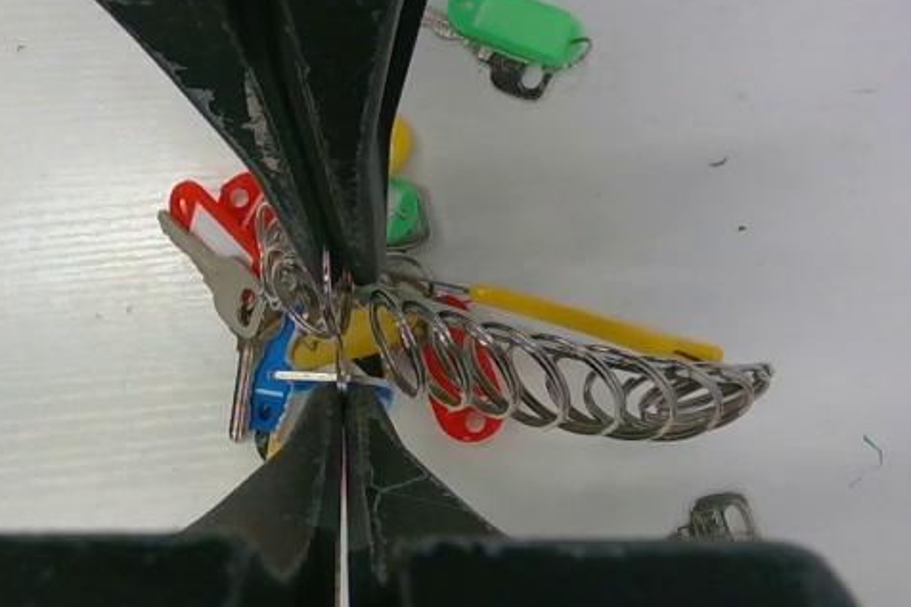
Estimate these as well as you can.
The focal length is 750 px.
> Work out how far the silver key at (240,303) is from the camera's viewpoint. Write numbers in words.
Twenty-three centimetres
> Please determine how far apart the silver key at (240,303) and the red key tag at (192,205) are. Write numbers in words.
Four centimetres
